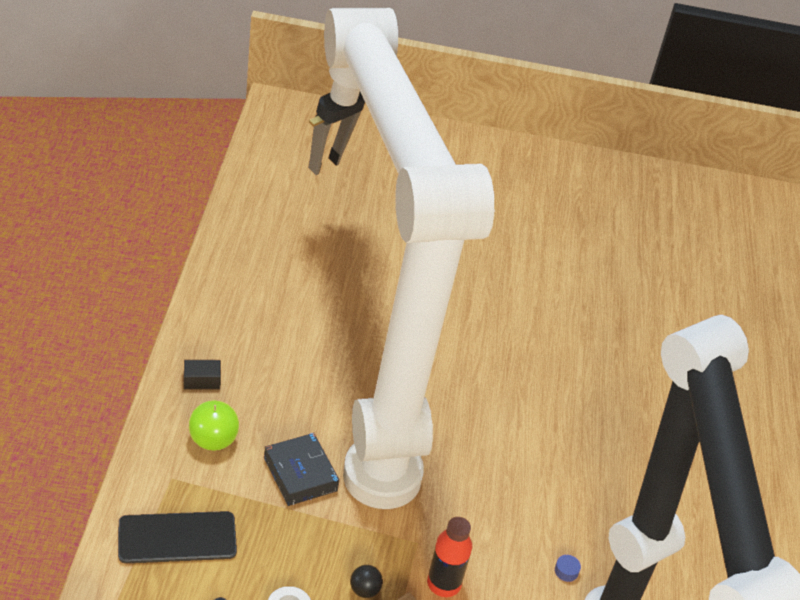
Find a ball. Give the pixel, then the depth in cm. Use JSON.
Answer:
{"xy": [366, 581], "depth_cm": 172.4}

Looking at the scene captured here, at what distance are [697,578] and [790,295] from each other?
0.650 m

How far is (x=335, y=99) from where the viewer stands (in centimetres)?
203.1

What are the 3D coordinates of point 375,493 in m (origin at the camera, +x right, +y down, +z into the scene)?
(-0.033, 0.264, 1.836)

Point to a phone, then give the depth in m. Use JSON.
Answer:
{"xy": [176, 537], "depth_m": 1.771}

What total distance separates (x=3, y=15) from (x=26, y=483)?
1.444 m

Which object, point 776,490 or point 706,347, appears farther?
point 776,490

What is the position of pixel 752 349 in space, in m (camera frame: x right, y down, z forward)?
(0.573, 0.080, 2.188)

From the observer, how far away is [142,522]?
178.1cm

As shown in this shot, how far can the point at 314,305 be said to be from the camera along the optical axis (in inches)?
83.82

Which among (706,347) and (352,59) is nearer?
(706,347)

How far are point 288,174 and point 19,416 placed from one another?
1.091 meters

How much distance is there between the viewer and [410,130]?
1.609 metres

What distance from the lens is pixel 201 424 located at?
185.4 centimetres

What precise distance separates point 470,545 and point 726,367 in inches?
18.43

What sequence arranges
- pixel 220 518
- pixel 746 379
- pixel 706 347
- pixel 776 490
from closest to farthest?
pixel 706 347 < pixel 220 518 < pixel 776 490 < pixel 746 379

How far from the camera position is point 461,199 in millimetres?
1475

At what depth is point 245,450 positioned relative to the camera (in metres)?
1.902

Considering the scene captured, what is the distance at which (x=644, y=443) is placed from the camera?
2010 millimetres
